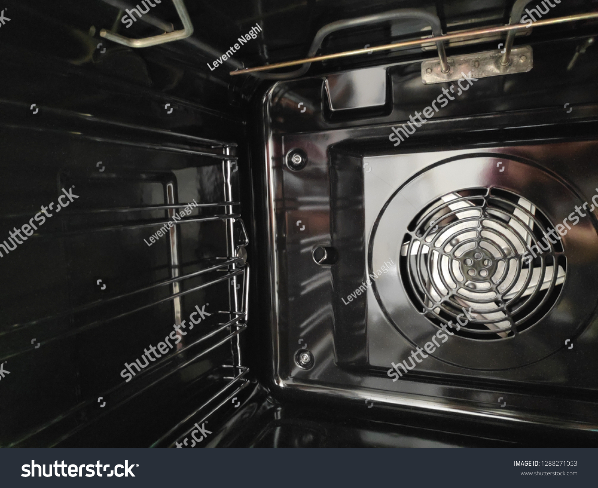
Between the point at [78, 236] and the circular fan cover at [482, 263], the more distant from the lens is the circular fan cover at [482, 263].
The distance from the circular fan cover at [482, 263] to the metal bracket at [479, 65] is 0.163 metres.
For the point at [257, 332] versus the metal bracket at [479, 65], closer to the camera is the metal bracket at [479, 65].
The 3D distance between the point at [78, 236] and the point at [503, 220] comes to 0.336 metres.
The depth of the point at [503, 220] is 0.486 metres.
The point at [93, 377] lies at roughly 0.404 metres from the camera.
The real-world distance between the point at [257, 332] and the point at [93, 377] is approximately 0.196 metres.
